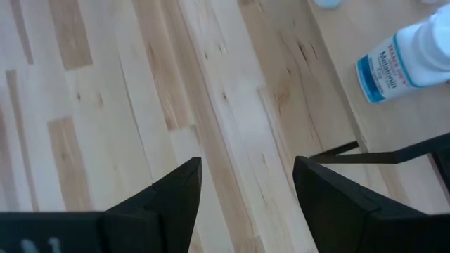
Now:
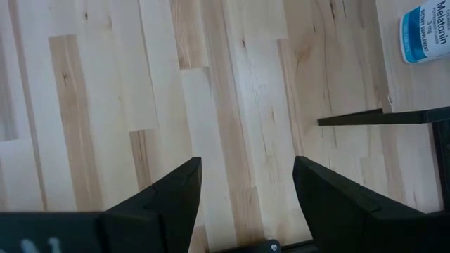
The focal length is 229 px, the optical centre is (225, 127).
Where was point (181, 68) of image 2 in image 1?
[169, 130]
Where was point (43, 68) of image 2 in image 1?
[43, 150]
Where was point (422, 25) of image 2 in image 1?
[373, 71]
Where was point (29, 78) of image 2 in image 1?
[32, 161]
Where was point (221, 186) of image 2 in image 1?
[224, 240]
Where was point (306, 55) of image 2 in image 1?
[286, 97]
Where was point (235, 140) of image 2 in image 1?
[230, 191]
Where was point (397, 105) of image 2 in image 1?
[372, 146]
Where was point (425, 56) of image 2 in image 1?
[383, 98]
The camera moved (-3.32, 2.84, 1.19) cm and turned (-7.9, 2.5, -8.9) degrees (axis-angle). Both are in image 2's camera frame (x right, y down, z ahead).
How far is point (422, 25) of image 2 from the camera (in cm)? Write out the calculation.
Match in image 1: (373, 71)
Lens distortion: small
Without the rotation = (373, 71) rotated by (7.9, -2.5, 8.9) degrees = (374, 62)
Disparity in x = 374 - 422 = -48 px
Pixels from centre = 374 - 225 = 149 px
Depth = (focal length * move right - pixels from centre * move ahead) / disparity = (229 * (-3.32) - 149 * 1.19) / (-48) = (-760.28 - 177.31) / (-48) = -937.59 / (-48) = 19.5 cm
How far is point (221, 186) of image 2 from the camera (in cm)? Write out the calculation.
Match in image 1: (224, 240)
Lens distortion: small
Without the rotation = (224, 240) rotated by (7.9, -2.5, 8.9) degrees = (200, 201)
Disparity in x = 200 - 221 = -21 px
Pixels from centre = 200 - 225 = -25 px
Depth = (focal length * move right - pixels from centre * move ahead) / disparity = (229 * (-3.32) - (-25) * 1.19) / (-21) = (-760.28 - (-29.75)) / (-21) = -730.53 / (-21) = 34.8 cm
